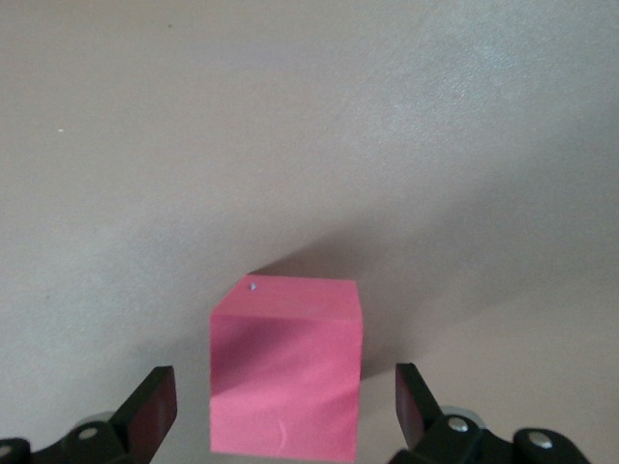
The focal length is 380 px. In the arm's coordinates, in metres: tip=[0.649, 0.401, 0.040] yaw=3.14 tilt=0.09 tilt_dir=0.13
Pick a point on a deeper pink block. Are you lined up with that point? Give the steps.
Deeper pink block: at (286, 333)
Going straight down, the gripper lands at: (287, 369)
Offset right in the picture ~ 0.004 m
Offset up in the picture ~ 0.026 m
Picture right, in the arm's axes = (cos(yaw), sin(yaw)) = (cos(3.14), sin(3.14)) = (-1.000, 0.002)
Picture up, in the arm's axes = (-sin(yaw), cos(yaw)) = (-0.002, -1.000)
Move = offset right * picture right + offset up * picture up = 0.004 * (-1.000, 0.002) + 0.026 * (-0.002, -1.000) = (-0.004, -0.026) m
New position = tip + move = (0.649, 0.401) + (-0.004, -0.026) = (0.645, 0.375) m
Distance to move = sqrt((-0.004)**2 + (-0.026)**2) = 0.026 m
Lined up (within 0.02 m)? 0.026 >= 0.02, so no
